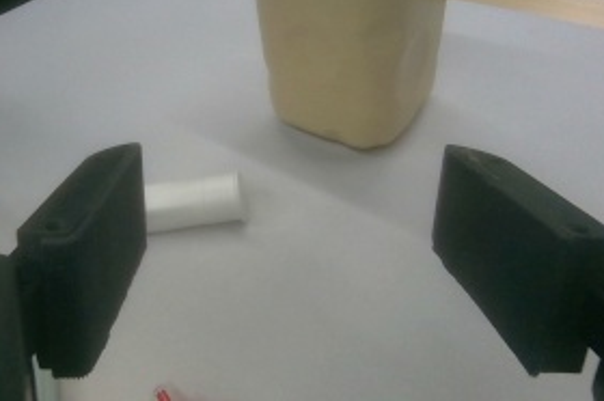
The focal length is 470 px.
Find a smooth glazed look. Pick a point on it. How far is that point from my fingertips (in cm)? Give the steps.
Where the fingertips would meet: at (284, 169), depth ≈ 11.2 cm
Smooth glazed look: at (354, 22), depth ≈ 21.4 cm
Ahead = object depth - fingertip depth = 21.4 - 11.2 = 10.2 cm
Right of the fingertips ≈ 4.0 cm
Down from the fingertips ≈ -6.1 cm
Distance = sqrt(ahead^2 + right^2 + down^2) = sqrt(10.2^2 + 4.0^2 + (-6.1)^2) = 12.5 cm
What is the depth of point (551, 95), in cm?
28.7
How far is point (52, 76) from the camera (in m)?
0.388
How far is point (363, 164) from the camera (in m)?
0.265
